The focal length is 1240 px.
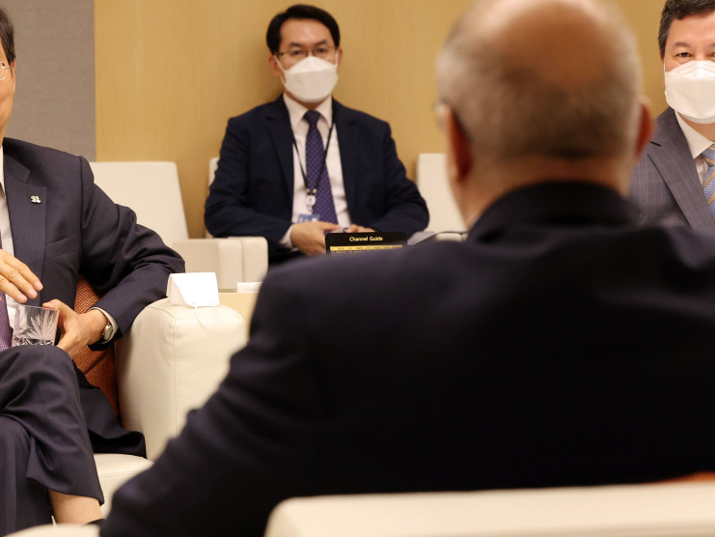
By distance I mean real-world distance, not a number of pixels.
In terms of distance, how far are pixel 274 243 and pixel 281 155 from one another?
455mm

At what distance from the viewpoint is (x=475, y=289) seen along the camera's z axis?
0.97 m

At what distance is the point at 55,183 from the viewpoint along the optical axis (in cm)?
304

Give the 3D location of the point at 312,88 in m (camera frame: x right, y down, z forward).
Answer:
(-0.20, -0.80, 5.51)

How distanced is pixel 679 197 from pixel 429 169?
280 centimetres

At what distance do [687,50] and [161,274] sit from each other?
1.51 m

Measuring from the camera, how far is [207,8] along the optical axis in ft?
19.1

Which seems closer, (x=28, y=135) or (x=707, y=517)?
(x=707, y=517)

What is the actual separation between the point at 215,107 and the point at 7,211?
297 centimetres

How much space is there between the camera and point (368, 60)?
6.09 metres

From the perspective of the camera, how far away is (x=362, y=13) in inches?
239

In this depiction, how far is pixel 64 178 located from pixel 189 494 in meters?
2.14

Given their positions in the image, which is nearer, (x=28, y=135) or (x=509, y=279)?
(x=509, y=279)

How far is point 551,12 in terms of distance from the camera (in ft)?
3.46

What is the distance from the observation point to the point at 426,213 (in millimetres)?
5546

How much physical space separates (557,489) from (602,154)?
0.29 m

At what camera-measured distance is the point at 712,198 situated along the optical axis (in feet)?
10.7

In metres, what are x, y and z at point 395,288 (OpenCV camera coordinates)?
(0.03, 0.02, 0.98)

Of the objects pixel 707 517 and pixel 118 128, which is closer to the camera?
pixel 707 517

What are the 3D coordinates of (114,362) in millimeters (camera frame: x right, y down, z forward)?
(-593, 230, 3008)

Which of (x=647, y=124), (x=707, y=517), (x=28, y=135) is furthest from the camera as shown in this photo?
(x=28, y=135)

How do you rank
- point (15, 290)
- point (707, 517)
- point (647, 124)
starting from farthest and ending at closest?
point (15, 290) > point (647, 124) > point (707, 517)

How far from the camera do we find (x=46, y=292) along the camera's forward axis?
9.56 ft
